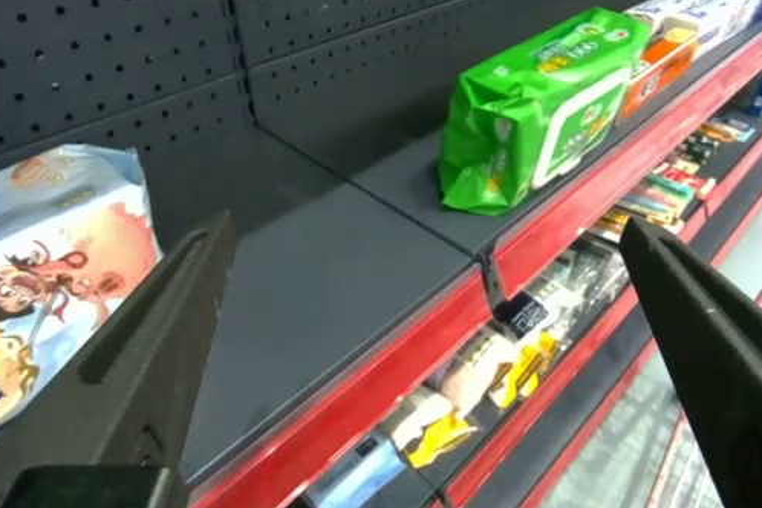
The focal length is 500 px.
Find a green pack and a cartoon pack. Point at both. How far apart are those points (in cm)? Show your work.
Green pack: at (540, 109), depth ≈ 33.6 cm
Cartoon pack: at (13, 309), depth ≈ 25.6 cm
Difference across the image ≈ 32.0 cm
Depth difference = 33.6 - 25.6 = 8.0 cm
Straight-line distance = sqrt(difference across the image^2 + depth difference^2) = sqrt(32.0^2 + 8.0^2) = 33.0 cm
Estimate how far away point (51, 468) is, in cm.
6.5
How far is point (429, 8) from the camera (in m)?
0.645
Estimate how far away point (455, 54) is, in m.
0.665
